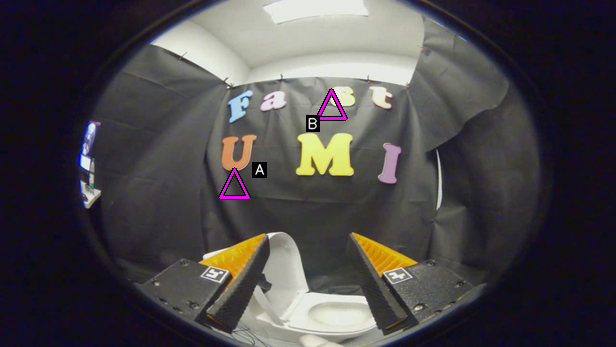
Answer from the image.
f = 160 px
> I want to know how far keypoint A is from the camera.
1.09 m
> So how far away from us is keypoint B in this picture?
1.10 m
